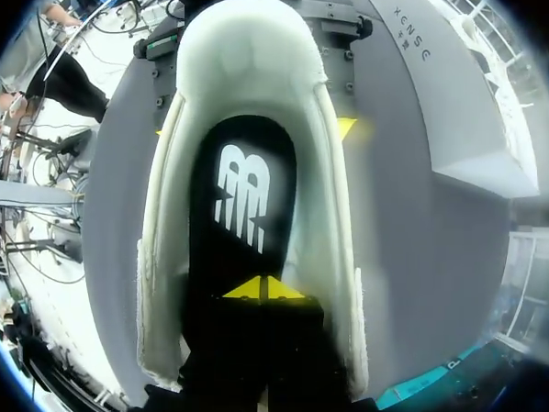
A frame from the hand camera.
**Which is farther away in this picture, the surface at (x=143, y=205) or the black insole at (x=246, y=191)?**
the surface at (x=143, y=205)

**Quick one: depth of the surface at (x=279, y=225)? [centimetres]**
10.9 centimetres

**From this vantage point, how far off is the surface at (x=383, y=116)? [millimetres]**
151 millimetres

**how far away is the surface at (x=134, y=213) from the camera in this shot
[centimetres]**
14.3 centimetres

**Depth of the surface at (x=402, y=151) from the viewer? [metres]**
0.150 metres

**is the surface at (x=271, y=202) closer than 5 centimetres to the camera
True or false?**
false

